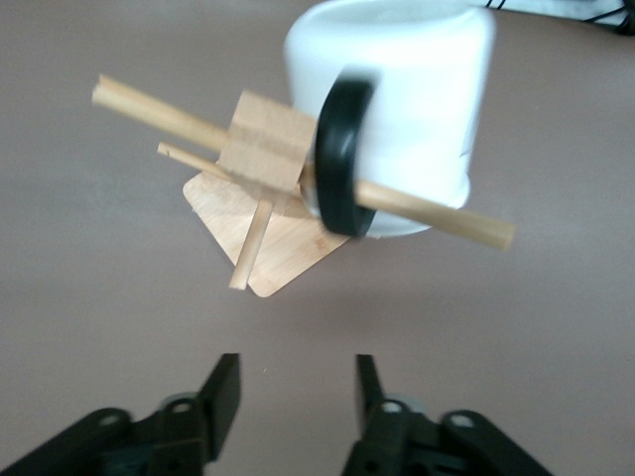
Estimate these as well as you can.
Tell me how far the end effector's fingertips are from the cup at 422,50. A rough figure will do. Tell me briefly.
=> About 141 millimetres straight-line.
